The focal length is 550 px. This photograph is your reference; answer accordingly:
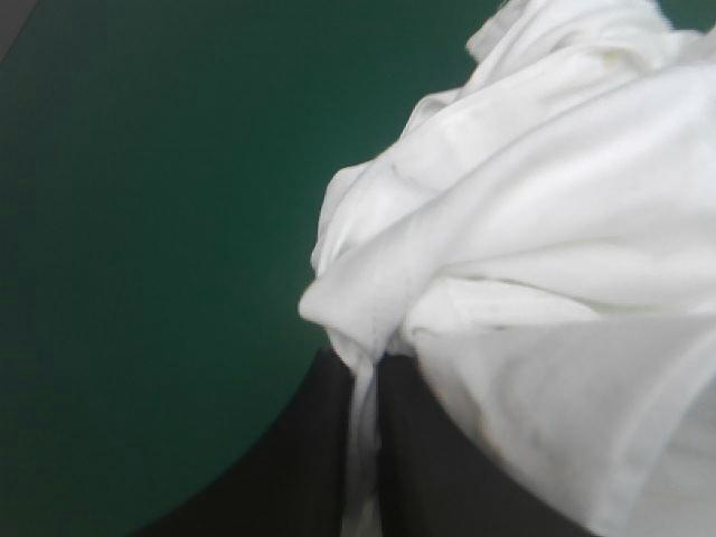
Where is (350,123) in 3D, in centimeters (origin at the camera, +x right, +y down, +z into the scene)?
(-0.3, -5.8, 26.7)

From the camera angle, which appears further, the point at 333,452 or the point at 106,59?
the point at 106,59

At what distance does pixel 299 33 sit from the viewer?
0.990ft

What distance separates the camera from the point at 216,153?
1.022 ft

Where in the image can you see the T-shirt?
(537, 224)

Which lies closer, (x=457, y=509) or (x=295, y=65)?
(x=457, y=509)

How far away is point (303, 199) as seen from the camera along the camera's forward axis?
0.270m

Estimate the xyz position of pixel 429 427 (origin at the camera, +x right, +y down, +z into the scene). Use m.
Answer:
(0.011, 0.029, 0.086)

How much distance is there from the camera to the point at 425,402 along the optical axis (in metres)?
0.094

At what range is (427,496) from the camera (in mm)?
67

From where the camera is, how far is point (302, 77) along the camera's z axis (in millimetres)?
292

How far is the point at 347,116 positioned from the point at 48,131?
0.864 feet

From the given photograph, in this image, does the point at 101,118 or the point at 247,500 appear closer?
the point at 247,500

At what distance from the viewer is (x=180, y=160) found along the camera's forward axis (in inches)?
12.82

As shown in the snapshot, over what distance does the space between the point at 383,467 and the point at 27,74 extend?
18.83 inches

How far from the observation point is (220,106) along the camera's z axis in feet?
1.050

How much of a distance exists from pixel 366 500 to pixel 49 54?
1.495 feet

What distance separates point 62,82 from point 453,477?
445 mm
